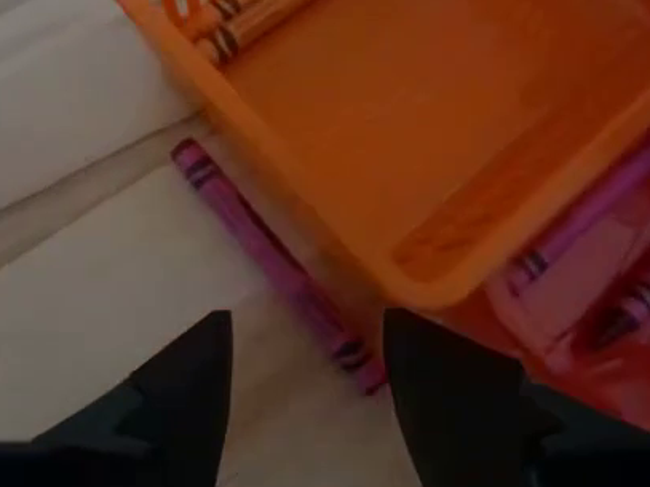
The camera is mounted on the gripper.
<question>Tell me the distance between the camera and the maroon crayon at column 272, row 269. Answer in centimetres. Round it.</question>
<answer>13 centimeters</answer>
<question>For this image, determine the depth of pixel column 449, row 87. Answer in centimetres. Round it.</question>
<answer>16 centimeters</answer>
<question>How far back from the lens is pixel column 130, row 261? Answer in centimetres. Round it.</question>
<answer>13 centimeters</answer>
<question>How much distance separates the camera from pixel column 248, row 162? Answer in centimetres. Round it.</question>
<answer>14 centimeters</answer>
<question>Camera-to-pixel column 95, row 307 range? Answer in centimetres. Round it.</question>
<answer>13 centimeters</answer>
